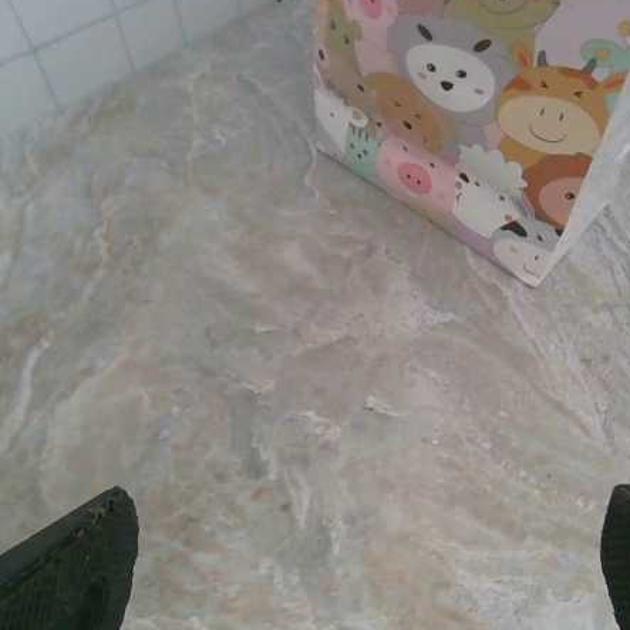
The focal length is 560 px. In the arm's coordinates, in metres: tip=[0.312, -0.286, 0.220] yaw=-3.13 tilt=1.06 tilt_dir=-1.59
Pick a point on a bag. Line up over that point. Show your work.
Bag: at (488, 101)
Where the gripper would land: (345, 628)
Error right in the image ≈ 0.070 m
Error up in the image ≈ 0.236 m
Image right, in the arm's axes = (cos(yaw), sin(yaw)) = (cos(-3.13), sin(-3.13)) = (-1.000, -0.012)
Image up, in the arm's axes = (-sin(yaw), cos(yaw)) = (0.012, -1.000)
Move = error right × image right + error up × image up = 0.070 × (-1.000, -0.012) + 0.236 × (0.012, -1.000) = (-0.067, -0.237) m
Goal = tip + move = (0.312, -0.286) + (-0.067, -0.237) = (0.245, -0.523) m
Length of the move = √((-0.067)² + (-0.237)²) = 0.246 m
Already lined up (within 0.02 m)? 0.246 ≥ 0.02, so no
